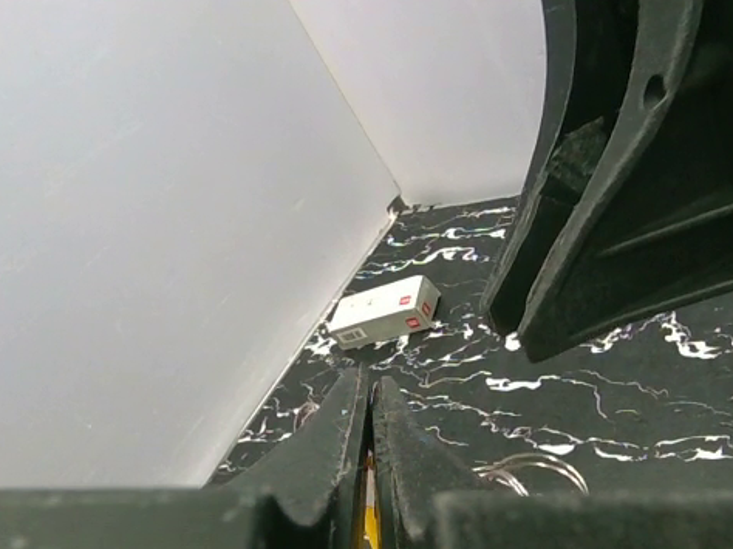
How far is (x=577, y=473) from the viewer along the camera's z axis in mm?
408

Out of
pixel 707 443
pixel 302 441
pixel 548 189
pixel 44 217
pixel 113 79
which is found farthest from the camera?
pixel 113 79

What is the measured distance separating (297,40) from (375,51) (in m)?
0.105

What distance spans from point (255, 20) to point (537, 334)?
2.279 ft

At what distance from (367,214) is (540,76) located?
305 millimetres

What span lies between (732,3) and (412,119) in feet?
2.261

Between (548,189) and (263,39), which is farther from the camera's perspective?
(263,39)

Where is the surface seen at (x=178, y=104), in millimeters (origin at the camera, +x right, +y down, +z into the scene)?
(-207, -187, 684)

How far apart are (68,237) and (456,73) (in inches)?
18.52

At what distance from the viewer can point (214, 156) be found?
71.2cm

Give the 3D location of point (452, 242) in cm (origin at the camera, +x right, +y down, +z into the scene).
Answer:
(10.5, -3.9, 74.1)

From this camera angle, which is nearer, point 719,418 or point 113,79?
point 719,418

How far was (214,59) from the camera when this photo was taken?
0.719 m

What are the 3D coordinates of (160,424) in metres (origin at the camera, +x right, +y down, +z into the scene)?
(-0.220, 0.160, 0.640)

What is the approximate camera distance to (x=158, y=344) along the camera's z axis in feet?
2.126

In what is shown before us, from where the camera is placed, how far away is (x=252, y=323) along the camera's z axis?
73.2 cm

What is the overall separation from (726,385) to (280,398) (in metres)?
0.445

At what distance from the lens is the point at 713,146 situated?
172mm

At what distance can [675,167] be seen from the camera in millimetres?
173

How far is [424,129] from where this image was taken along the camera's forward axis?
32.54 inches

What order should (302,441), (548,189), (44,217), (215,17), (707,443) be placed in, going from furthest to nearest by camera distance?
(215,17)
(44,217)
(707,443)
(548,189)
(302,441)

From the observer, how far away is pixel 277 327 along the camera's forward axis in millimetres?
756

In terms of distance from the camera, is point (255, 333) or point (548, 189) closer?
point (548, 189)
